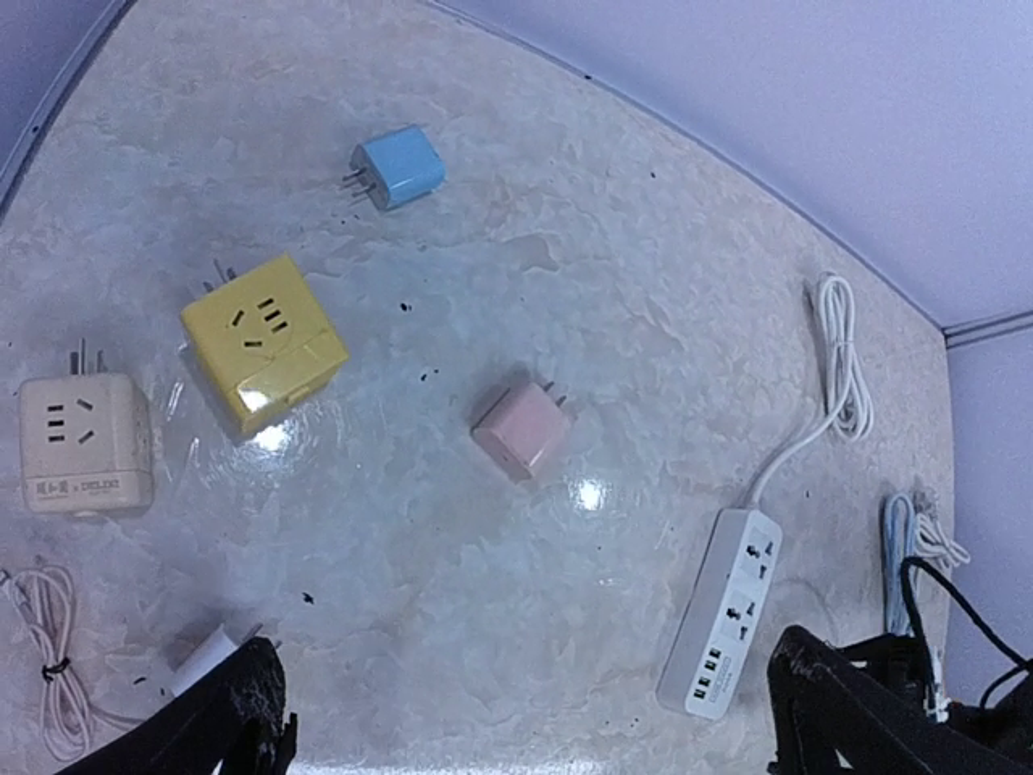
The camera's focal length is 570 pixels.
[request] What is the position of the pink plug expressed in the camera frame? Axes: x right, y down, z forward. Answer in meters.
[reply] (0.004, 0.022, 0.324)
